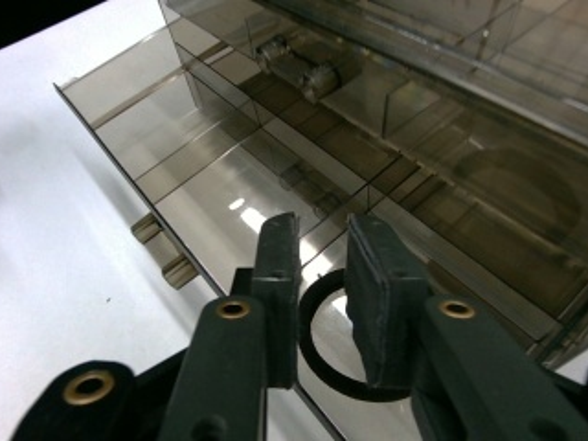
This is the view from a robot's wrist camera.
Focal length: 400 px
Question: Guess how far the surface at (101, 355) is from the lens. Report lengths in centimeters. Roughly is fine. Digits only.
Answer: 18

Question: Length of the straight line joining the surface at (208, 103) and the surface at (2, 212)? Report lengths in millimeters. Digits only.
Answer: 140

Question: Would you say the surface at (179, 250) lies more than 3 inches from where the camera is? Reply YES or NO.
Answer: YES

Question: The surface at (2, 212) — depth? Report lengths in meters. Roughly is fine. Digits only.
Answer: 0.24

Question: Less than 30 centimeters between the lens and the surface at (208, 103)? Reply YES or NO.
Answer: YES

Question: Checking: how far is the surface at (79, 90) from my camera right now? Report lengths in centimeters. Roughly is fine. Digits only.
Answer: 20

